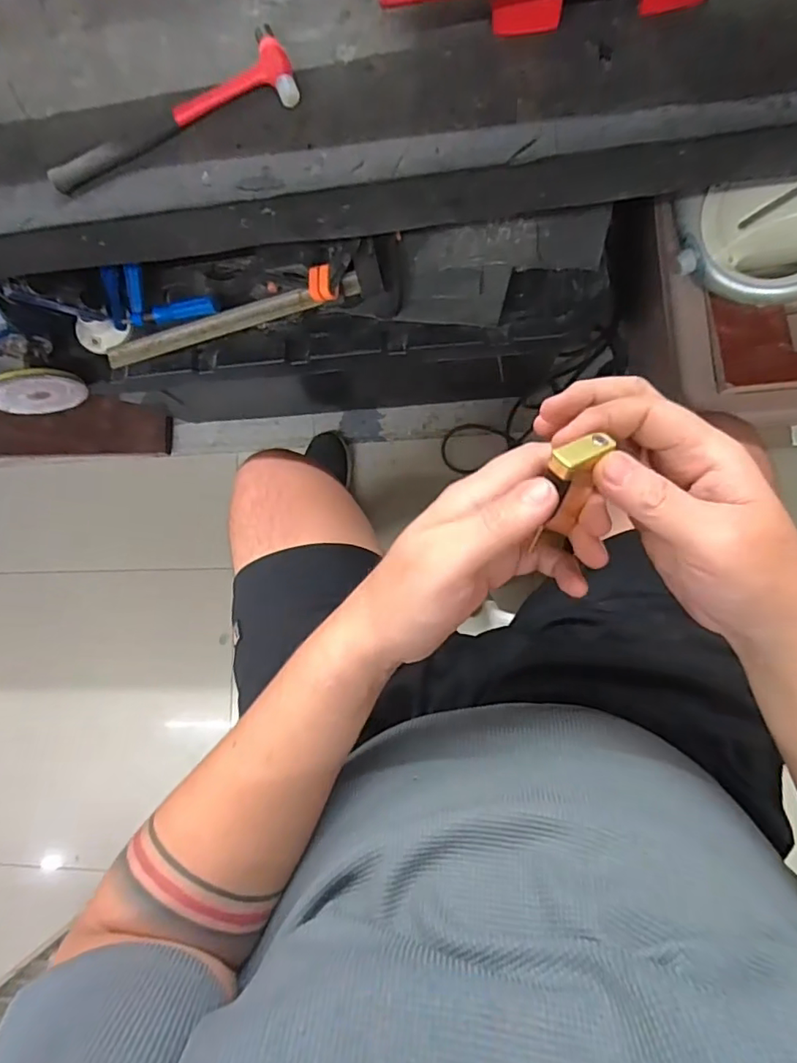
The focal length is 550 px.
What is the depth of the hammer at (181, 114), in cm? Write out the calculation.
Opposite edges: (59, 192), (282, 44)
Physical size parallel to the image plane: about 18.1 cm
Size in the image = sqrt((282 - 59)^2 + (192 - 44)^2) = 268 px
Distance from the camera = focal length * physical size / size in the image = 550 * 18.1 / 268 = 37.1 cm
